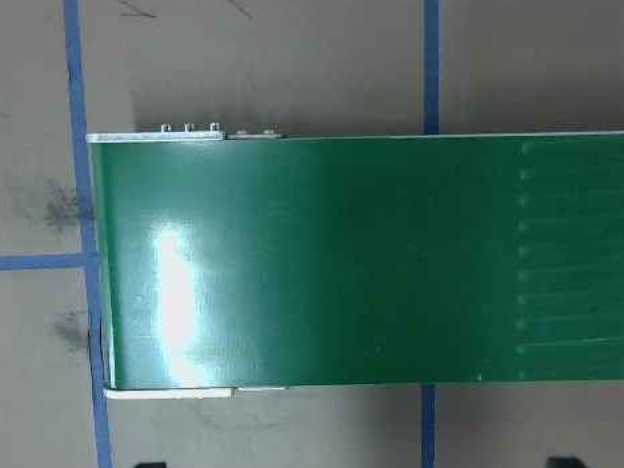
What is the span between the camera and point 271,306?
37.5cm

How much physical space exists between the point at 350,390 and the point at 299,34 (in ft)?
0.837

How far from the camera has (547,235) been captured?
37.2 centimetres

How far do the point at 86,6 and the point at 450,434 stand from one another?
0.398m

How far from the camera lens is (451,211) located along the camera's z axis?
369 millimetres

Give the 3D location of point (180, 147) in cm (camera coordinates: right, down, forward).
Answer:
(-7.7, -5.1, 36.1)

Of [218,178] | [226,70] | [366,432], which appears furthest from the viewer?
[366,432]

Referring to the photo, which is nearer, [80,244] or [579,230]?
[579,230]

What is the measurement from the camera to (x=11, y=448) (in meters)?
0.456

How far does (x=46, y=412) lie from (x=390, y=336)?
266 millimetres

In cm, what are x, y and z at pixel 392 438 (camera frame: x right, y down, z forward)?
(6.0, 15.2, 45.6)

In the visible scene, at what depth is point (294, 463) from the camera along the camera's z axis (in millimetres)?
458

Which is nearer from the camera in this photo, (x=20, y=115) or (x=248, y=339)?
(x=248, y=339)

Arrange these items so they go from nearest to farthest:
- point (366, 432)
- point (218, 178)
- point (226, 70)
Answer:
point (218, 178) → point (226, 70) → point (366, 432)

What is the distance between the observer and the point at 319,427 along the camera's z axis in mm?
455

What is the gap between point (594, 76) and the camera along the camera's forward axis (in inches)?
16.81

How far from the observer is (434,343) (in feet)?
1.237

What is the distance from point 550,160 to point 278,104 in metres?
0.181

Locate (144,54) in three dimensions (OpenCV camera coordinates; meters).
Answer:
(-0.114, -0.123, 0.423)

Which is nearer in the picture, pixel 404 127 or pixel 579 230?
pixel 579 230

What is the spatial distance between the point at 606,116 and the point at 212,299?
29.5 cm

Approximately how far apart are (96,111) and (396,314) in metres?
0.247

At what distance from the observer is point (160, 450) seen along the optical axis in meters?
0.456
